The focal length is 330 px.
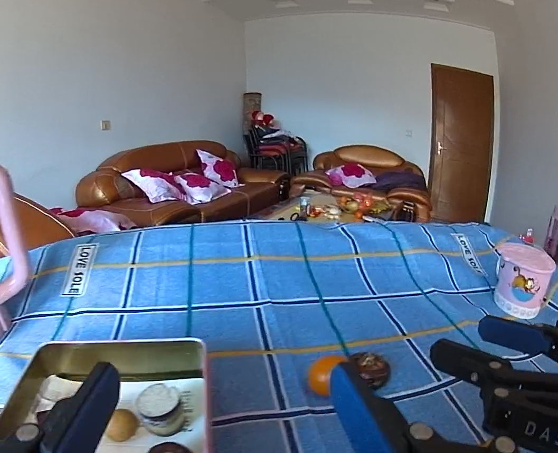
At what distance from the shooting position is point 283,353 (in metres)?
0.290

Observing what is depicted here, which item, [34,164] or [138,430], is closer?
[138,430]

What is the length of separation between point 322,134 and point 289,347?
13.926 ft

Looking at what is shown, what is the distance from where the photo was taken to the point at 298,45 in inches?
159.86

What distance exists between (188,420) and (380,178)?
11.622ft

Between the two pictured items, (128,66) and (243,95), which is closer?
(128,66)

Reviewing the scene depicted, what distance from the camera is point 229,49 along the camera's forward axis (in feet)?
13.017

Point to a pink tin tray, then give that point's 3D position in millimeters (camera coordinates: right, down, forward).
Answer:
[207,427], at (-38, 113, 154)

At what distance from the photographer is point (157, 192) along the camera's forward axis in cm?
216.5

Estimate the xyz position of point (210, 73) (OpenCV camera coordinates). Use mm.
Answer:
(-762, -1951, 3677)

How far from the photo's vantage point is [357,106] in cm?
402.7

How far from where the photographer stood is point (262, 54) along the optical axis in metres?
4.266

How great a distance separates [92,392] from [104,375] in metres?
0.011

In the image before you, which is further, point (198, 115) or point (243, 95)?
point (243, 95)

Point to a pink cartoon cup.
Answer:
(523, 279)

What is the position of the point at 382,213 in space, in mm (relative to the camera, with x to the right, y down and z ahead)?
(729, -110, 2196)

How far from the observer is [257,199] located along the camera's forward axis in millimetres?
3015

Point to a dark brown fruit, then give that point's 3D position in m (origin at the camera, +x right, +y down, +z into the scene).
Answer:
(374,369), at (0.086, 0.118, 0.250)

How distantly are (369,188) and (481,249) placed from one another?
9.674 feet

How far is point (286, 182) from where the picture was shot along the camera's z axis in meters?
3.694
